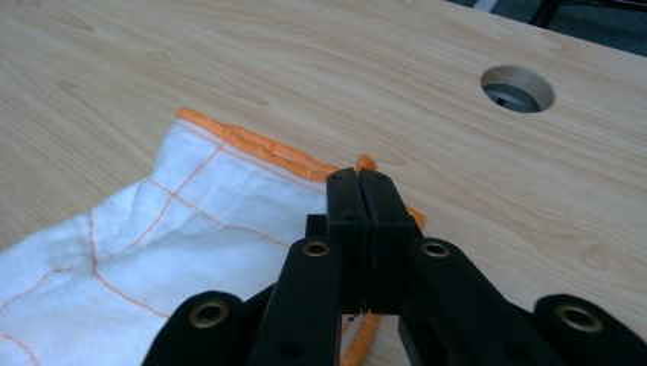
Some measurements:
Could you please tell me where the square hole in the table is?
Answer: The hole is round, at the upper right
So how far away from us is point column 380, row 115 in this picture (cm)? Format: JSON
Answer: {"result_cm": 21.5}
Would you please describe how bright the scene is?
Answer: The scene is lit well enough to see the table's wood grain, though the gripper looks quite dark.
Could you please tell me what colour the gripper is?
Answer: Mostly black
